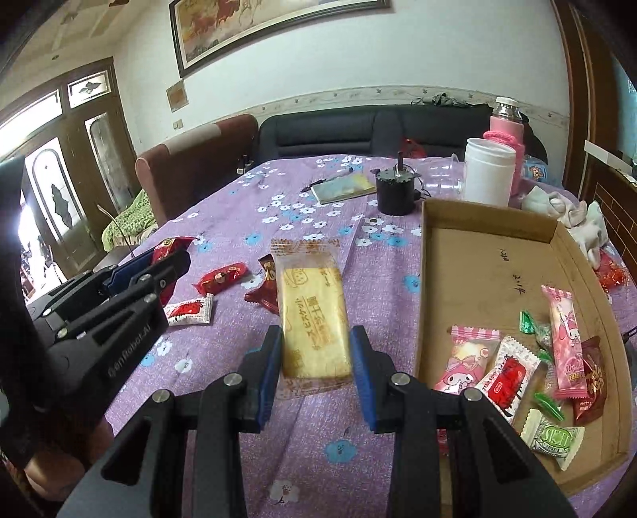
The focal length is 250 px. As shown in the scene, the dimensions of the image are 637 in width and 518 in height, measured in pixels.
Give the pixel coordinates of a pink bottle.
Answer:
[507,124]

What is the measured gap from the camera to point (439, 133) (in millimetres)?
1057

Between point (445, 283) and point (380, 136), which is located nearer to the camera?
point (445, 283)

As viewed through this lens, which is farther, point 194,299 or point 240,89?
point 240,89

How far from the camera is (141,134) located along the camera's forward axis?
2.173m

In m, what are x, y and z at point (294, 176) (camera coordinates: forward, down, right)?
(0.536, -0.211, -0.052)

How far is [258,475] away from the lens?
0.377 ft

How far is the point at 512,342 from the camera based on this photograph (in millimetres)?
132

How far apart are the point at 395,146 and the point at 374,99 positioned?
438 millimetres

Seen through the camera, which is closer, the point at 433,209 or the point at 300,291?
the point at 300,291

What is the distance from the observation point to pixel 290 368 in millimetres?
108

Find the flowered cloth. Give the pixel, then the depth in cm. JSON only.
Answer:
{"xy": [302, 421], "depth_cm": 14.5}

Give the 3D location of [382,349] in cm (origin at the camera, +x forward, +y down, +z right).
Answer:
(17.6, 6.2, 5.0)

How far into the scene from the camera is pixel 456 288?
204 mm

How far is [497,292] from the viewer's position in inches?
7.37

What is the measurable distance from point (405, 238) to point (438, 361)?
16.6 centimetres

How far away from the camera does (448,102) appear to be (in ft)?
3.385

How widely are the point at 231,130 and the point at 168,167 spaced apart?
1.845 feet

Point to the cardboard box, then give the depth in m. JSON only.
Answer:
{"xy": [489, 254], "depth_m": 0.225}

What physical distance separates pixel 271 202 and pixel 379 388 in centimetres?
41.7

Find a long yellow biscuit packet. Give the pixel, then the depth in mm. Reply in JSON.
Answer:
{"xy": [312, 319], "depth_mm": 124}
